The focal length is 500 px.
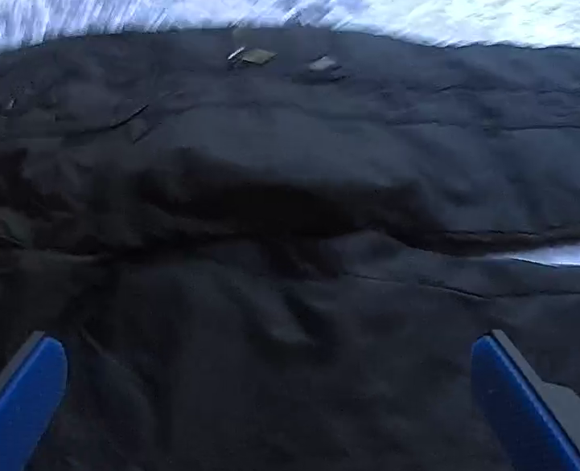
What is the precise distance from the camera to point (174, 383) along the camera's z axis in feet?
0.70

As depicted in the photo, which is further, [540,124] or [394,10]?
[394,10]

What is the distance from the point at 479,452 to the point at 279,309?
0.12 meters

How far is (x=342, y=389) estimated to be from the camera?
21.4 centimetres

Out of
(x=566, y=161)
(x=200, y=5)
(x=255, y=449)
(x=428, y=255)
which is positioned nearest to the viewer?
(x=255, y=449)

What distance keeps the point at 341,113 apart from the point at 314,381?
148 mm

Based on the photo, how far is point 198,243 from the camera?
0.24 m

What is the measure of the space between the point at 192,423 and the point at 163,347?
0.04 meters

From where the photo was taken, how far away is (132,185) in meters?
0.24

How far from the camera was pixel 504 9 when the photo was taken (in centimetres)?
43.0

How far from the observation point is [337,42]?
316mm

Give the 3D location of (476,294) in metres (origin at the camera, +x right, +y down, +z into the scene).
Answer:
(0.094, 0.031, 0.236)

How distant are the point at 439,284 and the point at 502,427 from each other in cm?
14.2

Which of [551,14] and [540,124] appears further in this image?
[551,14]

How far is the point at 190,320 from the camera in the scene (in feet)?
0.72

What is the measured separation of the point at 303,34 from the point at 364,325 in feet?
0.67

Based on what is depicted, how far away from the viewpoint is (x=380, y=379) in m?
0.22

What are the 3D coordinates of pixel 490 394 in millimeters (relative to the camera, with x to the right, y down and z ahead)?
(47, 38, 105)

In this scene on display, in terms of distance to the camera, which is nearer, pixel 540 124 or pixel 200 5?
pixel 540 124

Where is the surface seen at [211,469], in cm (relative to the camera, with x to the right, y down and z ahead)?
(-3.4, 10.7, 20.4)

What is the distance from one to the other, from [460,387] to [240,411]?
10.3cm

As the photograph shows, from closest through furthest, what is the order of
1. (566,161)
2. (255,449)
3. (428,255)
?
(255,449), (428,255), (566,161)

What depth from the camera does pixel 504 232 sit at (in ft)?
0.84
